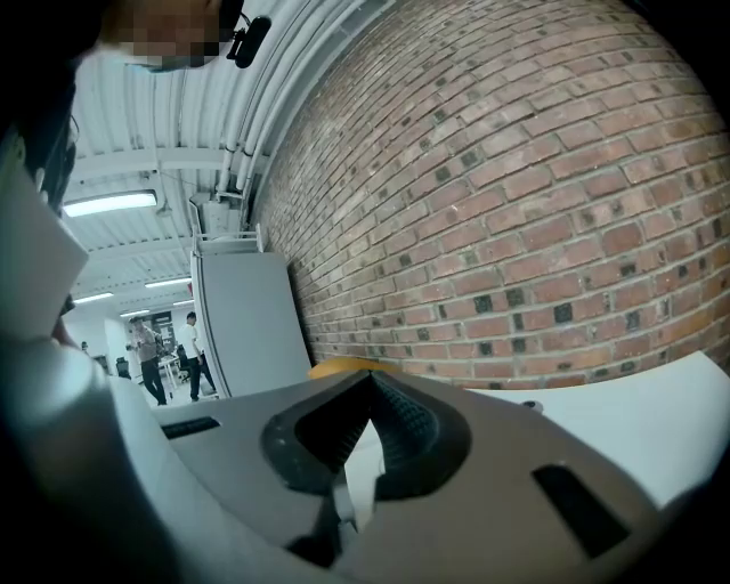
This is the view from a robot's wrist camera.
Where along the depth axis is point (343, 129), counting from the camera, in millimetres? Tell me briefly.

The camera sees point (343, 129) at a depth of 602 millimetres.

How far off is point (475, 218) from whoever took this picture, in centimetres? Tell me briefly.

In camera coordinates, point (475, 218) has a depth of 35.7 centimetres.

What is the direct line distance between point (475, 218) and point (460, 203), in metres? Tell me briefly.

As the crow flies, point (475, 218) to point (460, 203) is 0.054 metres.

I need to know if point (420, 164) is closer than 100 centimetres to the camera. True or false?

true

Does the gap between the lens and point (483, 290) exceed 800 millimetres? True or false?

false

